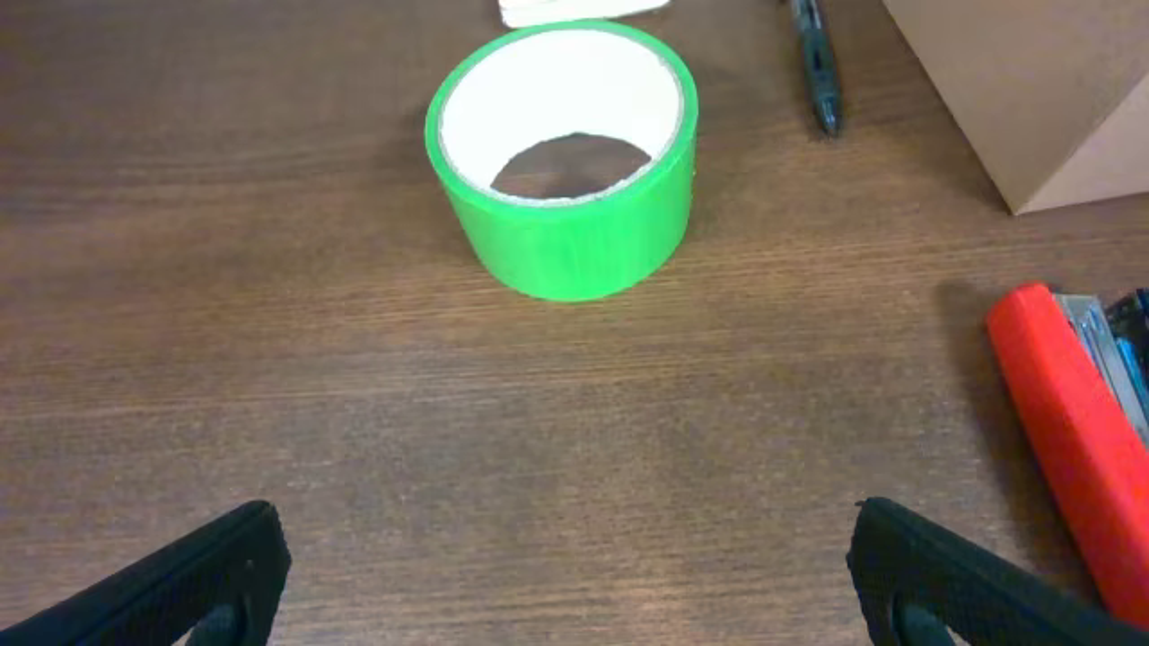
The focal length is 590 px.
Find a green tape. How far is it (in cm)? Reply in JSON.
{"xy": [568, 250], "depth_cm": 18.4}
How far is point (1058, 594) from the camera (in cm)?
6.4
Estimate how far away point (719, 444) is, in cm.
18.2
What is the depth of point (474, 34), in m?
0.288
